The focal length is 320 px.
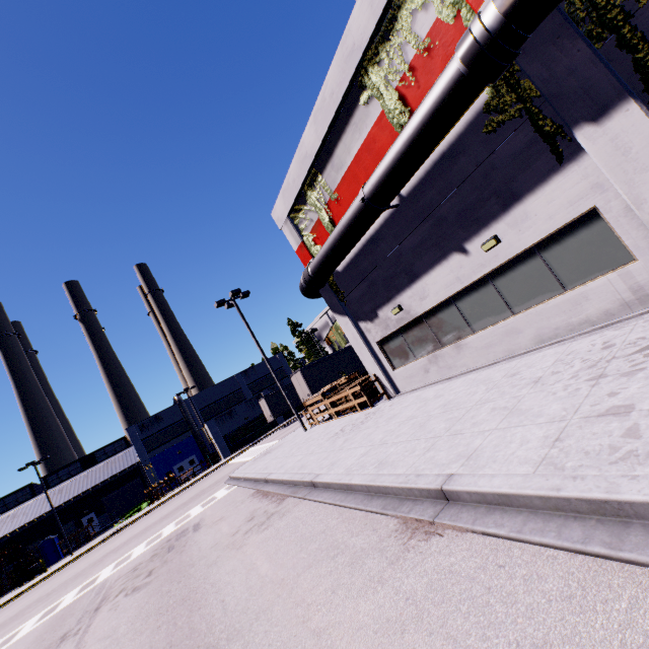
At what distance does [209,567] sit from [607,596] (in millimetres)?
8220

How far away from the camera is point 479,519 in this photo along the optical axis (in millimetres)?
3904

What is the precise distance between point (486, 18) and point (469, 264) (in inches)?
220

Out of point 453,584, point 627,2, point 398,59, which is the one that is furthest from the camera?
point 398,59

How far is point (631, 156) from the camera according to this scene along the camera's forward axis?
6.31 meters

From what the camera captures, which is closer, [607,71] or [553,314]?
[607,71]

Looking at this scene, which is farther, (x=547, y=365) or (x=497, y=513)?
(x=547, y=365)

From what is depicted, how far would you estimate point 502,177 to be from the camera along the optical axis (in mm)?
8344

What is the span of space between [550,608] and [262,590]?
452cm

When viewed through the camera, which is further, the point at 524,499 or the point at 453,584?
the point at 524,499

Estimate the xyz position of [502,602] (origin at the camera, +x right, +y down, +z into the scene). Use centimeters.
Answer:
(156, 244, 284)

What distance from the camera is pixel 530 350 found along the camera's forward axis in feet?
30.2

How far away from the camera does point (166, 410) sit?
46344 millimetres

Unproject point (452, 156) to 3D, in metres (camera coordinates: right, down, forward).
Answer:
(3.59, -4.70, 9.09)

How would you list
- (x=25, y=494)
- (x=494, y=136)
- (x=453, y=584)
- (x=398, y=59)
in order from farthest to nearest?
1. (x=25, y=494)
2. (x=398, y=59)
3. (x=494, y=136)
4. (x=453, y=584)

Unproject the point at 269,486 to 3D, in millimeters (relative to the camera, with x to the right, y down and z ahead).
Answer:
(-2080, 6086, 12211)

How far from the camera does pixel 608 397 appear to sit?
14.6 ft

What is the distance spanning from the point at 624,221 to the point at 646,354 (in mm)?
3551

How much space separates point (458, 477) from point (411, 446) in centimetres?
240

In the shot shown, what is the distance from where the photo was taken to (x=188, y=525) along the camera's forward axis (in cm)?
1427

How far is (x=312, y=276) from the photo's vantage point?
14.4 meters

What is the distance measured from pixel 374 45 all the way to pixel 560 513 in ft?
39.4

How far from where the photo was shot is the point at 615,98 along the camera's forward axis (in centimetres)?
620
